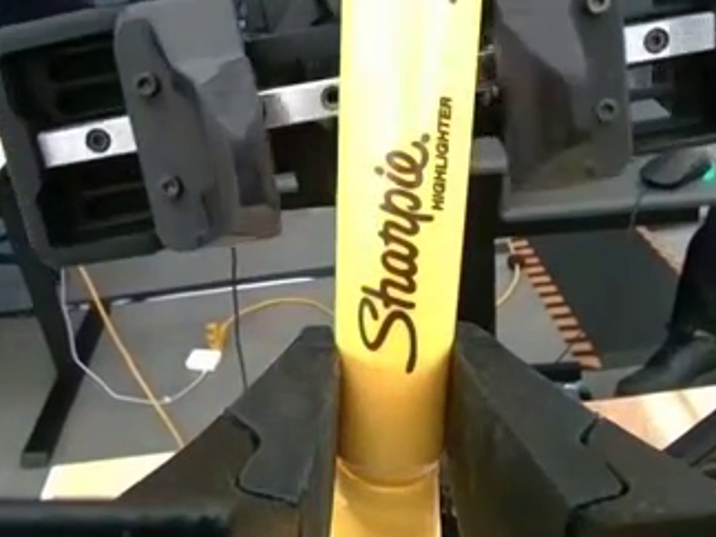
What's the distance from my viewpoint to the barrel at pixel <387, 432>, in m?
0.094 meters
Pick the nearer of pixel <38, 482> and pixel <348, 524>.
pixel <348, 524>
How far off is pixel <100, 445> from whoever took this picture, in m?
1.956 meters
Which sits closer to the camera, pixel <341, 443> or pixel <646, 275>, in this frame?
pixel <341, 443>
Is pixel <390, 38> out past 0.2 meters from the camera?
no
